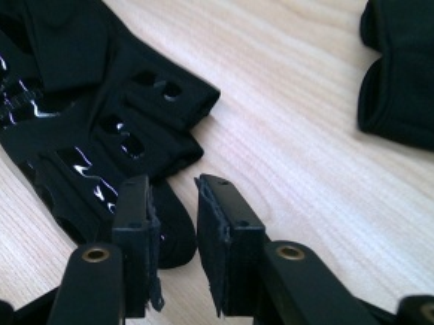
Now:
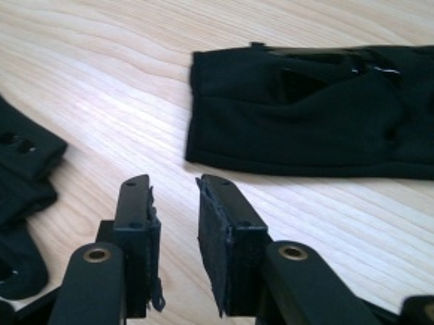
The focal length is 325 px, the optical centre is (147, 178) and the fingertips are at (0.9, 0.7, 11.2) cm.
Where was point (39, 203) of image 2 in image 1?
[186, 159]
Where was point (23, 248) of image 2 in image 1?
[170, 208]
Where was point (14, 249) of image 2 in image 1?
[160, 209]
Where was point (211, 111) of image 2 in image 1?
[409, 70]
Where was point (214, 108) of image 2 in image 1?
[413, 67]
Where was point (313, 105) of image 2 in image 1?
out of view
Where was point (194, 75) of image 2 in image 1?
[382, 24]
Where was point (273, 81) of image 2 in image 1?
out of view
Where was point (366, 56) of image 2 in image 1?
out of view
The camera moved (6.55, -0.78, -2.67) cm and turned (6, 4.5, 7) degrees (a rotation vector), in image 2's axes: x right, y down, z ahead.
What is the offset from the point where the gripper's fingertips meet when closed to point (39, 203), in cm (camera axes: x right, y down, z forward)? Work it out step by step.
Same point in image 1: (186, 159)
Lens distortion: small
With the camera's turn undone = (186, 159) rotated by (-6, -4.5, -7) degrees = (160, 190)
Parallax in x = 160 - 39 = 121 px
Pixels from centre = 160 - 147 = 13 px
Depth = (focal length · move right - pixels from centre · move ahead) / parallax = (325 · 6.55 - 13 · (-2.67)) / 121 = (2128.75 - (-34.71)) / 121 = 2163.46 / 121 = 17.9 cm
Right of the camera = (x - centre x) · depth / focal length = (39 - 147) · 17.9 / 325 = -5.9 cm
Down from the camera = (y - centre y) · depth / focal length = (203 - 178) · 17.9 / 325 = 1.4 cm
From the fingertips = (right, down, depth) - fingertips = (-5.9, 1.4, 17.9) - (0.9, 0.7, 11.2) = (-6.8, 0.7, 6.7) cm
Would closing now pinch that exact spot? no
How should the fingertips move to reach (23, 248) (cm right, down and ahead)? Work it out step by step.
Same point in image 1: (170, 208)
Lens distortion: small
With the camera's turn undone = (170, 208) rotated by (-6, -4.5, -7) degrees = (150, 241)
Parallax in x = 150 - 23 = 127 px
Pixels from centre = 150 - 147 = 3 px
Depth = (focal length · move right - pixels from centre · move ahead) / parallax = (325 · 6.55 - 3 · (-2.67)) / 127 = (2128.75 - (-8.01)) / 127 = 2136.76 / 127 = 16.8 cm
Right of the camera = (x - centre x) · depth / focal length = (23 - 147) · 16.8 / 325 = -6.4 cm
Down from the camera = (y - centre y) · depth / focal length = (248 - 178) · 16.8 / 325 = 3.6 cm
From the fingertips = (right, down, depth) - fingertips = (-6.4, 3.6, 16.8) - (0.9, 0.7, 11.2) = (-7.3, 2.9, 5.6) cm
Would closing now pinch that exact spot? no
